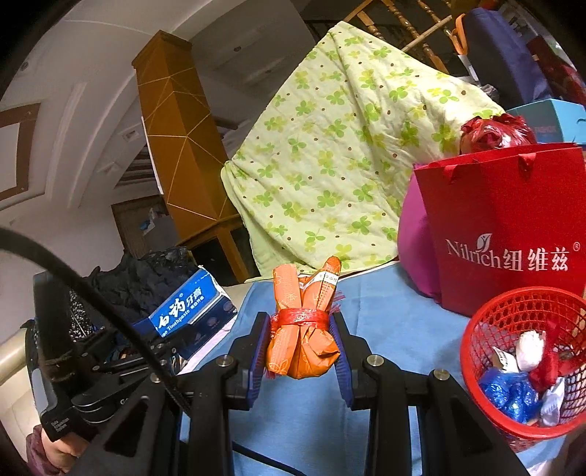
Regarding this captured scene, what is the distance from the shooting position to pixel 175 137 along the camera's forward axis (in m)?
1.093

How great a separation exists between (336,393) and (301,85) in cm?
140.1

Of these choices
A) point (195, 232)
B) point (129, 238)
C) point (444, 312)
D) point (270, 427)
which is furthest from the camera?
point (129, 238)

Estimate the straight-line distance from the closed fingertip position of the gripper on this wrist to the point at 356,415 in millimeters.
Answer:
285

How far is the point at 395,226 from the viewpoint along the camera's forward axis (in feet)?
3.176

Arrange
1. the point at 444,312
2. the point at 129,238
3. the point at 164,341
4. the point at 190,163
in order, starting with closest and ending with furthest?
the point at 164,341 < the point at 444,312 < the point at 190,163 < the point at 129,238

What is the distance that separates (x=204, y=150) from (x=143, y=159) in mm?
2755

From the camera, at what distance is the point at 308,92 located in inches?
39.63

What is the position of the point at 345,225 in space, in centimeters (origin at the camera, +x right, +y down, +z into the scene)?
(24.4, -15.8, 109.2)

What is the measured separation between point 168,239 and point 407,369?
4175mm

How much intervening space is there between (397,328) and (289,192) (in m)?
0.932

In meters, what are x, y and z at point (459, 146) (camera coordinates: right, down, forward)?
(0.445, -0.302, 0.431)

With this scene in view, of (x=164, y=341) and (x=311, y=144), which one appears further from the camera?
(x=311, y=144)

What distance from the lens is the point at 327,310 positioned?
116mm

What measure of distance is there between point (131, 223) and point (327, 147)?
4.009 m

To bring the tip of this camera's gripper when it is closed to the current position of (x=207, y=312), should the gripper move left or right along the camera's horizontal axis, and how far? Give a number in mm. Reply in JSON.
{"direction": "left", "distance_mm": 88}

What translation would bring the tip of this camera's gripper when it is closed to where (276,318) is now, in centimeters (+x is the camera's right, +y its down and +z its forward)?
(-1.2, -0.3, -1.2)

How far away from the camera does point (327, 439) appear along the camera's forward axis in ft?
0.856

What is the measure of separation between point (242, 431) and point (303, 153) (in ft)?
3.967

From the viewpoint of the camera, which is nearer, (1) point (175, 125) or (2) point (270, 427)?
(2) point (270, 427)

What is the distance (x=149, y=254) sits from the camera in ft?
3.678

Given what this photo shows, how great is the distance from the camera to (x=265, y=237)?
130.9cm

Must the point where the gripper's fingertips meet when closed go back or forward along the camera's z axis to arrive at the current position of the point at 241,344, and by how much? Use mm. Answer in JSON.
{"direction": "back", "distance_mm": 36}

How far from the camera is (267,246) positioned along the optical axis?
1329mm

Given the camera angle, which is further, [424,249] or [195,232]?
[195,232]

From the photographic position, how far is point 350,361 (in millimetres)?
80

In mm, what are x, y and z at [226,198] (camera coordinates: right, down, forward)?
(-437, -365, 1308)
